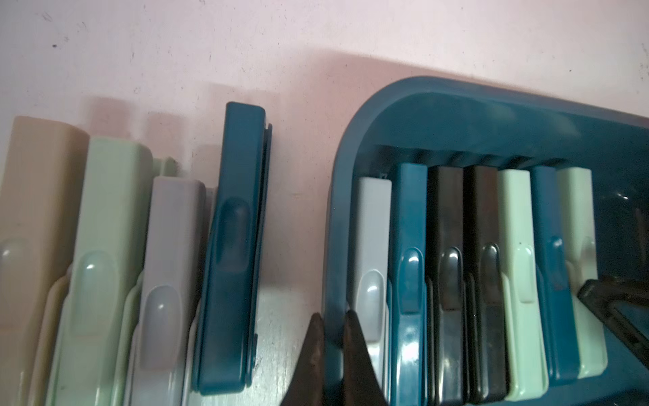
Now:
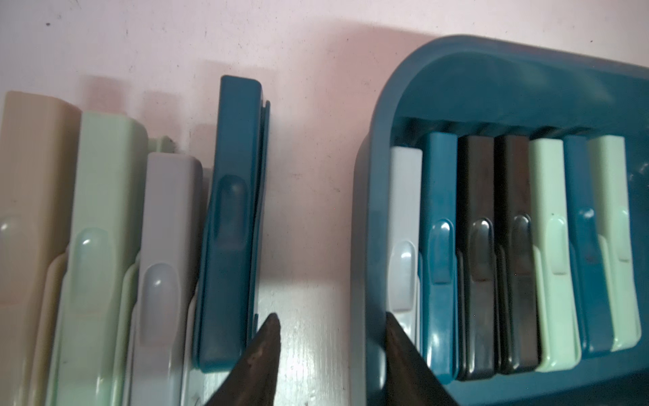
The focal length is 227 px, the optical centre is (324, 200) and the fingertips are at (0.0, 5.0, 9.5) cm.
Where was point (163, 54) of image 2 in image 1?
[168, 77]
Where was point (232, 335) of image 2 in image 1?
[232, 358]
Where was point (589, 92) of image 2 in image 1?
[557, 128]
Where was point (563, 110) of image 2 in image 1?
[533, 141]
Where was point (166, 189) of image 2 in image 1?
[171, 212]
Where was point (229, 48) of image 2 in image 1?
[232, 72]
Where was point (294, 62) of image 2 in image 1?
[296, 86]
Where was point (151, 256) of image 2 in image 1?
[154, 279]
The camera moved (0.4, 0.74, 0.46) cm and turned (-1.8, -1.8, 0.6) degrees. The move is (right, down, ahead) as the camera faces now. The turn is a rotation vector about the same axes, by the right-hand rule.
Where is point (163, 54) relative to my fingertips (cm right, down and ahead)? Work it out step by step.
Same point in image 1: (168, 77)
Lens distortion: small, but non-square pixels can throw off triangulation
Depth by eye: about 13.7 cm
Right of the camera: about -9.8 cm
Down from the camera: about -8.2 cm
From the fingertips = (right, down, depth) - fingertips = (-9.8, -8.2, 13.7) - (0.0, 5.0, 9.5) = (-9.8, -13.2, 4.2) cm
Between the fingers? no
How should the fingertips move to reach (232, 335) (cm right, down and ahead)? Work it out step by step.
Same point in image 1: (232, 358)
Lens distortion: small, but non-square pixels can throw off triangulation
Depth by eye: about 10.8 cm
Right of the camera: about -4.4 cm
Down from the camera: about 6.1 cm
From the fingertips = (right, down, depth) - fingertips = (-4.4, 6.1, 10.8) - (0.0, 5.0, 9.5) = (-4.4, 1.1, 1.3) cm
Between the fingers? maybe
